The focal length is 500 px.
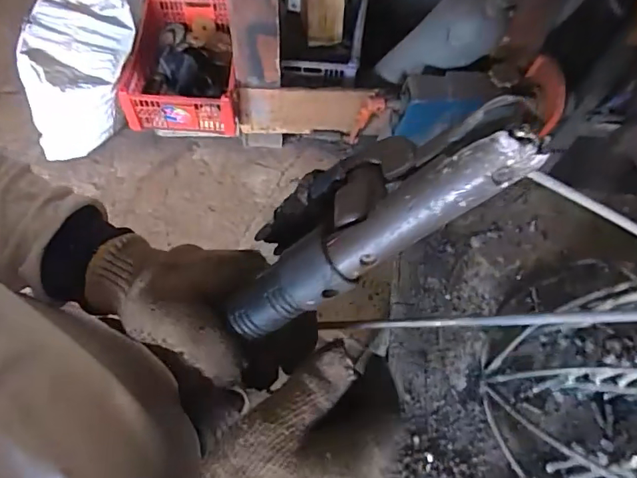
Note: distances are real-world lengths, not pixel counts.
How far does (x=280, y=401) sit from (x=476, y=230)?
0.971 ft

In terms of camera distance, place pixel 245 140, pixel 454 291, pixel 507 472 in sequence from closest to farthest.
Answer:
pixel 507 472, pixel 454 291, pixel 245 140

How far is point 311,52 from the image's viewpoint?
1592 mm

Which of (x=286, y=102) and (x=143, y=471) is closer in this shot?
(x=143, y=471)

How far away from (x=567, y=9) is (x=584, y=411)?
120.4 centimetres

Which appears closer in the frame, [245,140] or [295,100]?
[295,100]

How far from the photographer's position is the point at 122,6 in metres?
1.417

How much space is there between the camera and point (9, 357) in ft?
0.828

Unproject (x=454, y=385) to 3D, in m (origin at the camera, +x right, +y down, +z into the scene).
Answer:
(0.113, 0.122, 0.424)

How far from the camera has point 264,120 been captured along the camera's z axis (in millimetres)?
1470

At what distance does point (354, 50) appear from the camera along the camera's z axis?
4.629 ft

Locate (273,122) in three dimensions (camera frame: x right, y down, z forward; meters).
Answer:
(-0.134, -0.347, 1.473)

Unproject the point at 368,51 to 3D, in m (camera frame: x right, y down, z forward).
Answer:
(0.176, -0.672, 1.806)

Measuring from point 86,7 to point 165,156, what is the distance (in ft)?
1.542

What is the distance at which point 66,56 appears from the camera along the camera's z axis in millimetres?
1323

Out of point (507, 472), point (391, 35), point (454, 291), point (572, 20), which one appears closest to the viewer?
point (507, 472)

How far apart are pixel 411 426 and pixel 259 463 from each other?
19.3cm

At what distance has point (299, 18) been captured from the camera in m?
1.643

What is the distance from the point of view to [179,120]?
1.401 meters

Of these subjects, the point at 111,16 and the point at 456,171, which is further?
the point at 111,16

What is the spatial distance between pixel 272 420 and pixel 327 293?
0.231 ft

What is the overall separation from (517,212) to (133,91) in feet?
3.747

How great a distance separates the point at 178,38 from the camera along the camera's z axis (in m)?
1.572
